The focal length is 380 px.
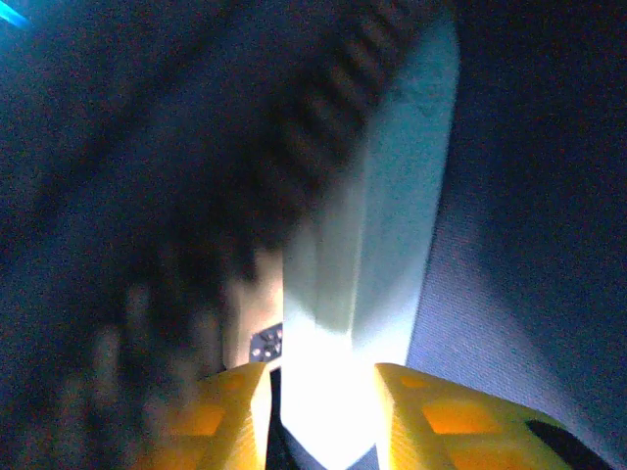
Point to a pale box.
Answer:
(372, 246)

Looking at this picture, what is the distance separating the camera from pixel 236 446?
0.06m

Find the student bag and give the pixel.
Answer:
[529, 246]

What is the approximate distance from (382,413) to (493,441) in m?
0.03

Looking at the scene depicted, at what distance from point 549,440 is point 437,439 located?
1.7 cm

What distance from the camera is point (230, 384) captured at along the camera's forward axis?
7.8 centimetres

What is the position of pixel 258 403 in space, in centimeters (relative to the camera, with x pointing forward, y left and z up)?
(7.7, 1.1, -3.3)

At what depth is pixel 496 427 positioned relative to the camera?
6.2 cm

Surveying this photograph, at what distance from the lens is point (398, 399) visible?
70 millimetres

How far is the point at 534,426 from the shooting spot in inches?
2.39

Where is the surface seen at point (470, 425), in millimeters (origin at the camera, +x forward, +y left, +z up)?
(69, -28, -34)

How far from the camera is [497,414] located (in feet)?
0.21

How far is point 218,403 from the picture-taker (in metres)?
0.07

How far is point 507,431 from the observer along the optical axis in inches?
2.36
